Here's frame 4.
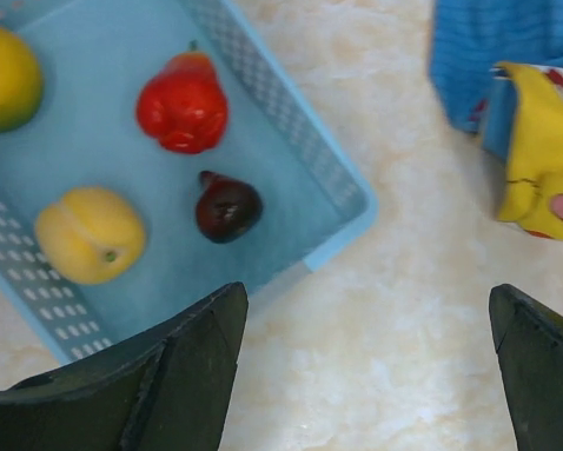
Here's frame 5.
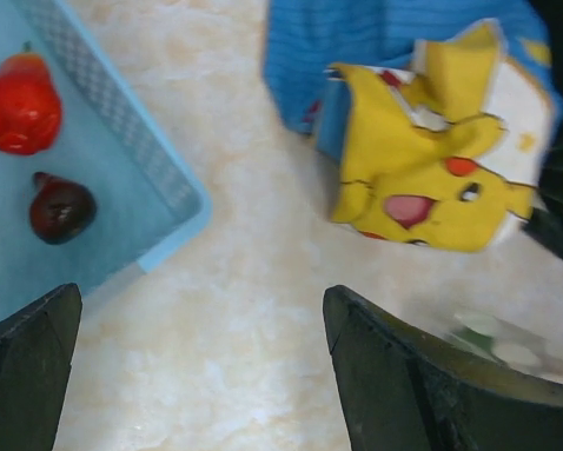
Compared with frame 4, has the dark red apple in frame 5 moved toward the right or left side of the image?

left

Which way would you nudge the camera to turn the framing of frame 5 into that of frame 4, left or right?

left

